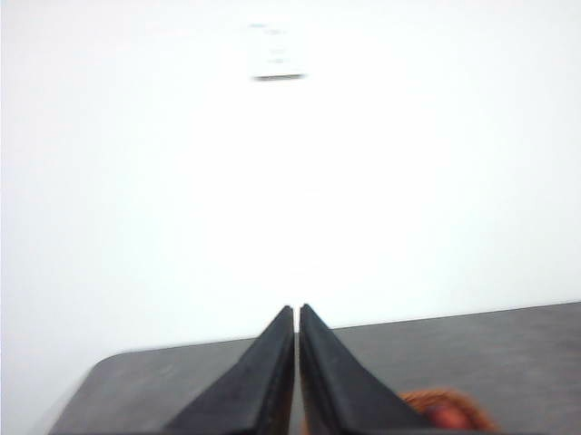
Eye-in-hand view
the surface at <211, 199> z distance from camera:
70.4 centimeters.
the surface at <536, 333> camera distance:
73.0 centimeters.
the surface at <527, 389> / the surface at <536, 333> distance:
18.3 centimeters.
the surface at <191, 33> camera depth:
65.7 centimeters.
distance camera to the surface at <181, 327>:
73.4 centimeters.
the surface at <369, 352> or the surface at <527, 389> nearer camera:
The surface at <527, 389>.
